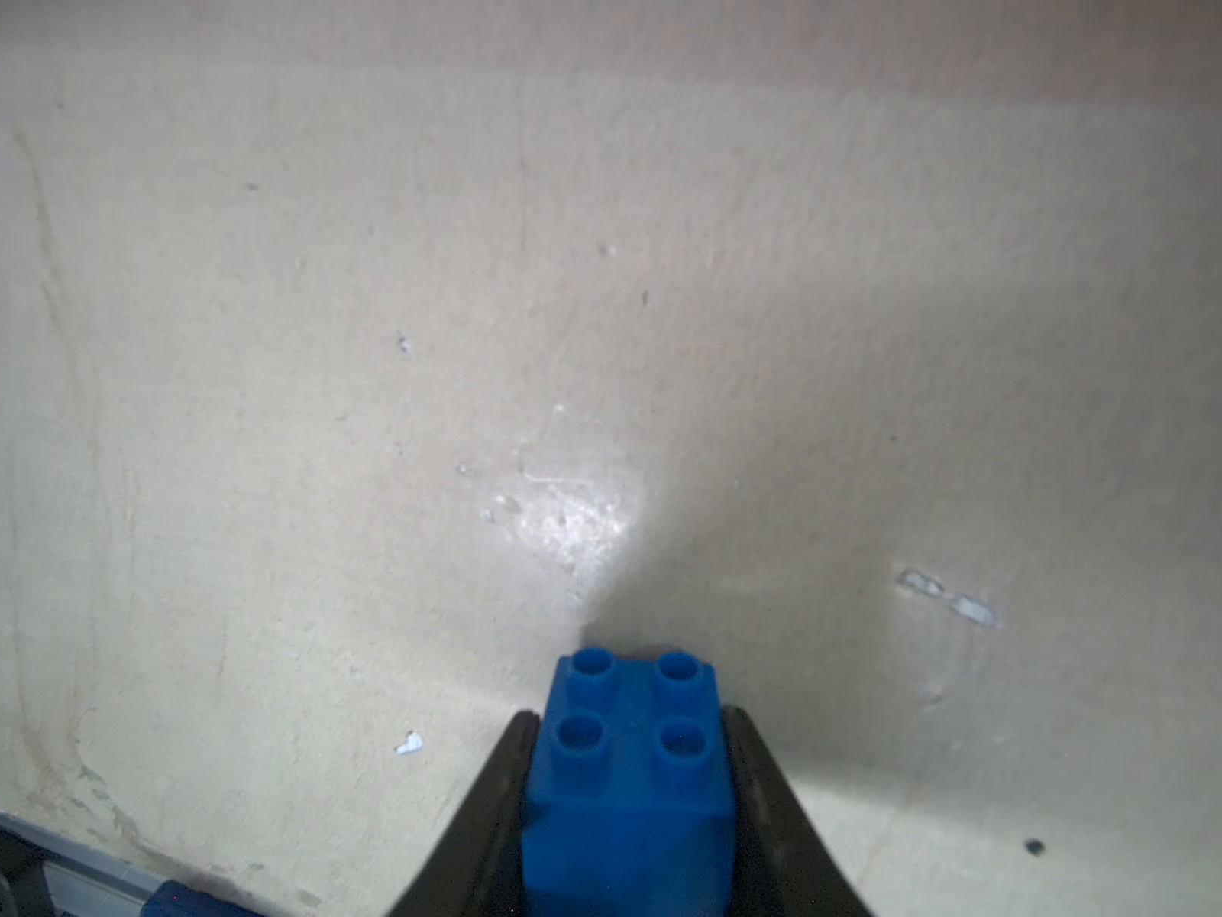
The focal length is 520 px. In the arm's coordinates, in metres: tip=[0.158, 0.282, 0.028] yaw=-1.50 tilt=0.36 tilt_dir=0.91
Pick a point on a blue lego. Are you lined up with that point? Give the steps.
Blue lego: pixel (626, 801)
Spot straight below the gripper: (624, 746)
Gap right in the image ≈ 0.006 m
Gap up in the image ≈ 0.008 m (measured parallel to the ground, though from here the point appears below the landing spot)
Image right, in the arm's axes = (cos(yaw), sin(yaw)) = (cos(-1.50), sin(-1.50)) = (0.071, -0.997)
Image up, in the arm's axes = (-sin(yaw), cos(yaw)) = (0.997, 0.071)
Move = gap right · image right + gap up · image up = 0.006 · (0.071, -0.997) + 0.008 · (0.997, 0.071) = (0.008, -0.005) m
Target = tip + move = (0.158, 0.282) + (0.008, -0.005) = (0.166, 0.277) m
Length of the move = √(0.008² + (-0.005)²) = 0.009 m
Lined up (within 0.02 m)? 0.009 < 0.02, so yes
